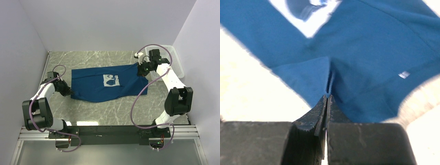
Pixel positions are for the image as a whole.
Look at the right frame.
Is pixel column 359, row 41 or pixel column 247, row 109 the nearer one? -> Pixel column 359, row 41.
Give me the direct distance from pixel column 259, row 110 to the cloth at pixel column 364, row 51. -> ~0.286 meters.
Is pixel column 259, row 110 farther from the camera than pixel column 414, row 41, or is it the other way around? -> Pixel column 259, row 110.
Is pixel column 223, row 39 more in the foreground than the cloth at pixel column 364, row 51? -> No.
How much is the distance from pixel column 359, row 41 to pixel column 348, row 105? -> ~0.134 meters.
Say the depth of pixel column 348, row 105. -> ~0.289 meters.
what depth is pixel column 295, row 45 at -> ~0.289 meters.
